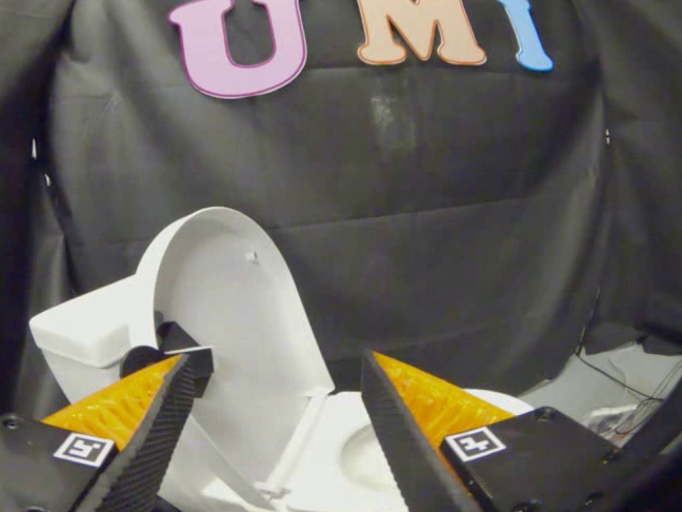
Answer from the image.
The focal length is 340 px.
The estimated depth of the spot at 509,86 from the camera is 68 centimeters.
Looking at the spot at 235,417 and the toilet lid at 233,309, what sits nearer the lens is the spot at 235,417.
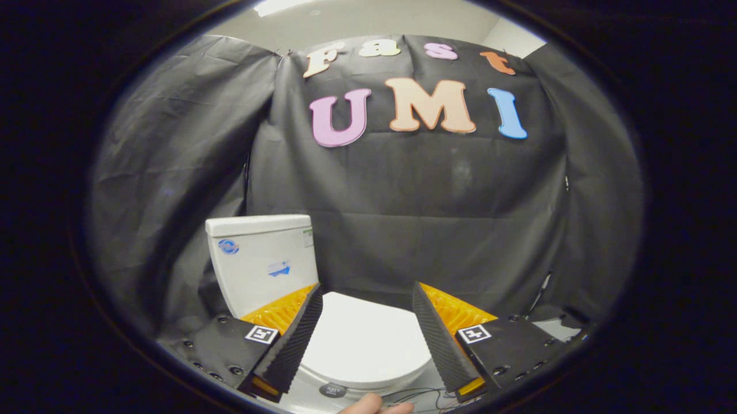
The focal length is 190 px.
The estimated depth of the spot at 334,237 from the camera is 76 centimeters.
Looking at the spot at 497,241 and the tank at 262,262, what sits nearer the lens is the tank at 262,262.
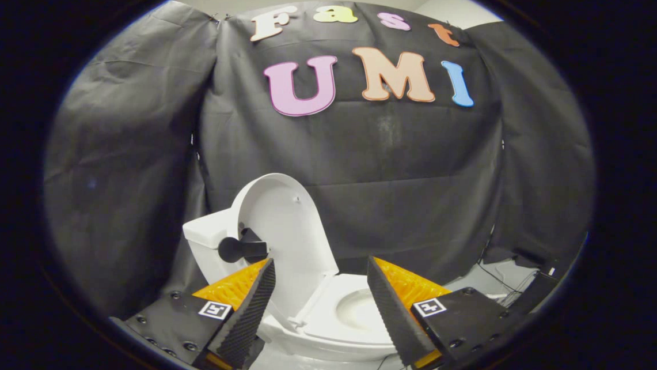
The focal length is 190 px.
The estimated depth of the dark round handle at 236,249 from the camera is 23 centimeters.
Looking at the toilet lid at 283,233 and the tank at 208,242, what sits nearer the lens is the tank.
